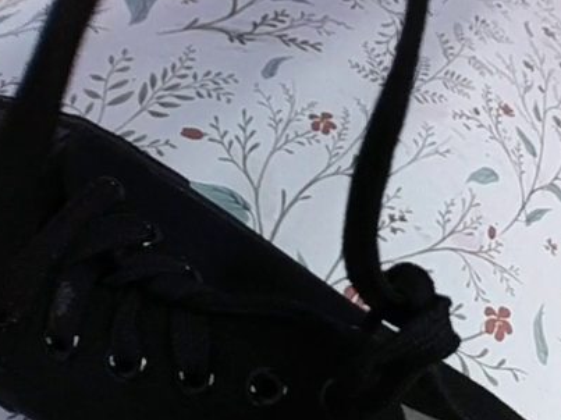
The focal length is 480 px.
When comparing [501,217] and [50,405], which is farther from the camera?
[501,217]

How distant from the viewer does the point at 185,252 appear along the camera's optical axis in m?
0.123

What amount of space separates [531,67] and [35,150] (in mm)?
349

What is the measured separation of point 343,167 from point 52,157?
127 millimetres

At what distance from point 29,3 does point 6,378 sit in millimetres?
185

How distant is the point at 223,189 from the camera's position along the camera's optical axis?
0.184 meters

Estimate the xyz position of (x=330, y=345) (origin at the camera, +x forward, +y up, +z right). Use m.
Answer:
(0.100, -0.030, 0.011)

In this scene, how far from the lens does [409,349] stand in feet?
0.305

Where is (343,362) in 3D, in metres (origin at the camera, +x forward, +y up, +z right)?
(0.099, -0.033, 0.013)

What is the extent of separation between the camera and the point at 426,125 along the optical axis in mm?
242

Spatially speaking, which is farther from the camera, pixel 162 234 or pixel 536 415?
pixel 536 415

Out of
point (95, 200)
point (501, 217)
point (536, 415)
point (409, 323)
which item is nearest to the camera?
point (409, 323)

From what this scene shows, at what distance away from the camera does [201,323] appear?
0.102 meters

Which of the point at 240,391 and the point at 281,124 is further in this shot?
the point at 281,124

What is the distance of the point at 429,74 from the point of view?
268 mm

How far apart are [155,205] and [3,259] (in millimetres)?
43

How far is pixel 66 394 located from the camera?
9.8 centimetres

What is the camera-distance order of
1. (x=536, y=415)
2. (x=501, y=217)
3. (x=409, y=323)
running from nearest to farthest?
(x=409, y=323) < (x=536, y=415) < (x=501, y=217)

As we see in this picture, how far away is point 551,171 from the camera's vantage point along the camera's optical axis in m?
0.264

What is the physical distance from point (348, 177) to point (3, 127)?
0.462ft

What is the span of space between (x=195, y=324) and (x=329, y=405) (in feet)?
0.112

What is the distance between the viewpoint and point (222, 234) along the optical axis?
0.134 metres

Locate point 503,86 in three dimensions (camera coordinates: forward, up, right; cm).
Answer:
(29.3, 8.6, 15.1)
